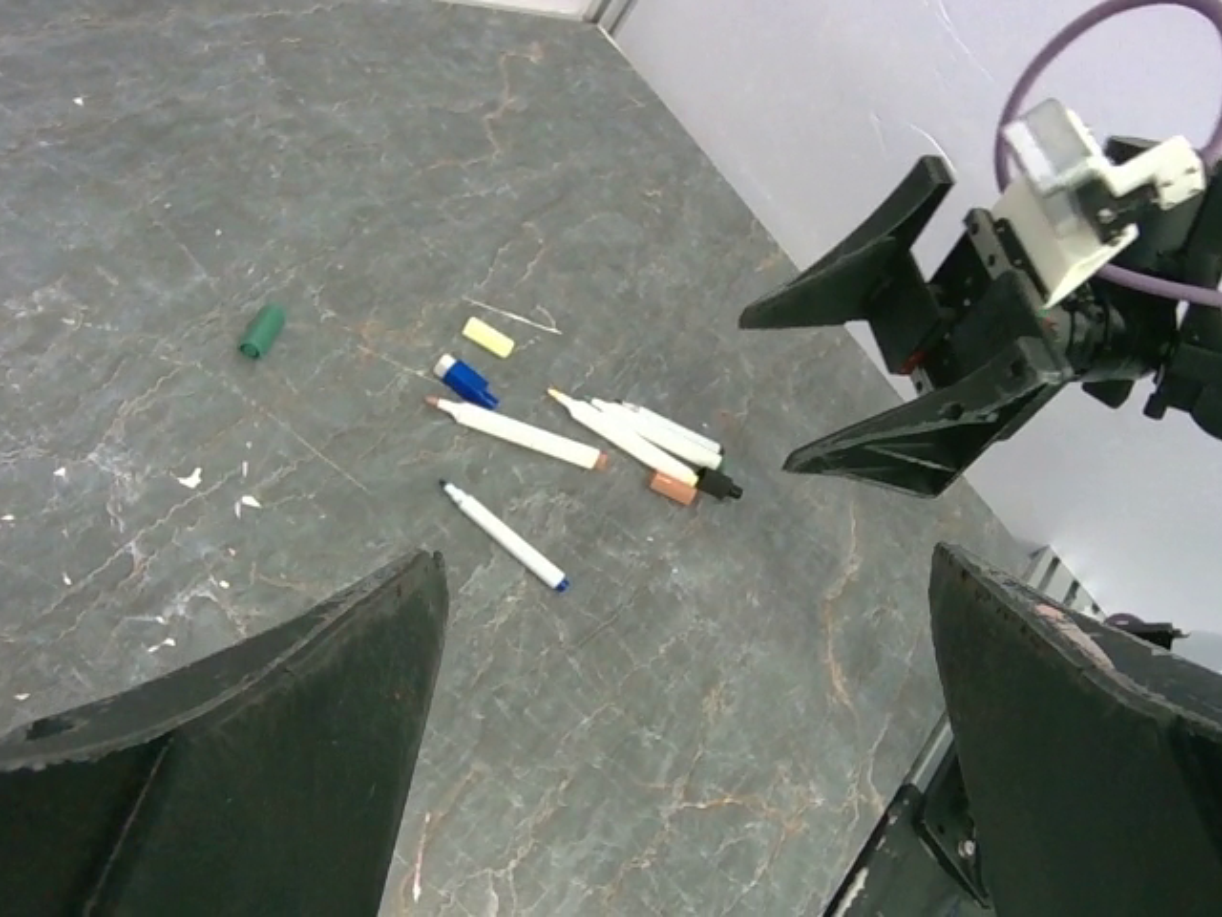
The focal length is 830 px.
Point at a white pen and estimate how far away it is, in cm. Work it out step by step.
Location: (512, 543)
Edge pixels: (440, 482), (566, 587)
Span in the image = sqrt((566 - 440)^2 + (587 - 482)^2) = 164 px
Real span: about 8.6 cm
Distance = focal length * real span / span in the image = 830 * 8.6 / 164 = 43.5 cm
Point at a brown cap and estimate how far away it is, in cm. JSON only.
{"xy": [663, 486], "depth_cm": 52.9}
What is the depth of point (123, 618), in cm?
31.7
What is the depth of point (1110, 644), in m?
0.10
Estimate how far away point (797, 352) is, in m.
0.73
